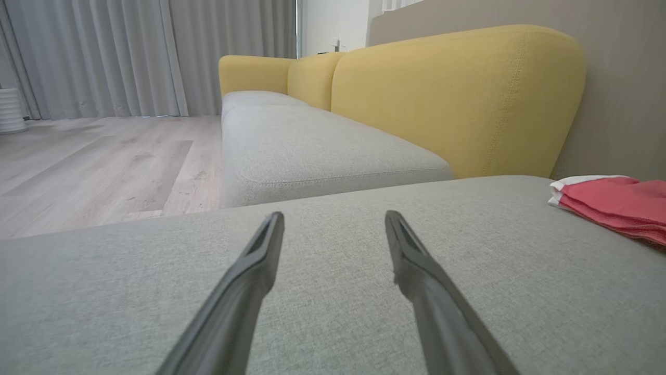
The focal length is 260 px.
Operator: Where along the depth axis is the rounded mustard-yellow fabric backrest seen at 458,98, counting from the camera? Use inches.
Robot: ~27.1 in
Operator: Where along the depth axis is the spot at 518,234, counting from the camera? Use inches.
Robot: ~10.1 in
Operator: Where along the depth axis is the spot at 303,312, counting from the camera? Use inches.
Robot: ~6.2 in
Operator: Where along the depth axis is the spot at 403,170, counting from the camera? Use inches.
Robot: ~23.6 in
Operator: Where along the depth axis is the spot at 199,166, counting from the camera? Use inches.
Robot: ~57.8 in
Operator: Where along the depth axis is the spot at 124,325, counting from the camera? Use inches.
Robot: ~5.6 in
